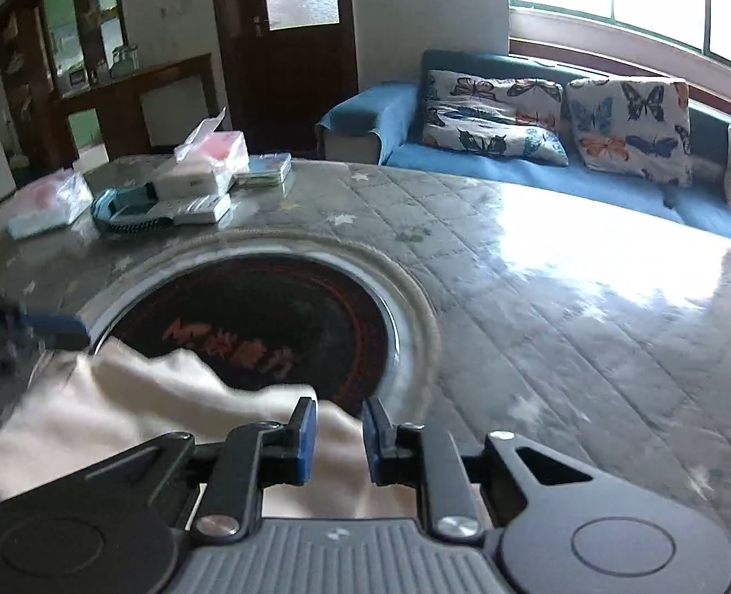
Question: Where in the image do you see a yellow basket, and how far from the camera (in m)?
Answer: No yellow basket in view.

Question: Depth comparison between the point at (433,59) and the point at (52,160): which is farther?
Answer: The point at (52,160).

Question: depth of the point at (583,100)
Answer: 1.435 m.

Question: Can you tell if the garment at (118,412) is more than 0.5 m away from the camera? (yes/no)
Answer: No.

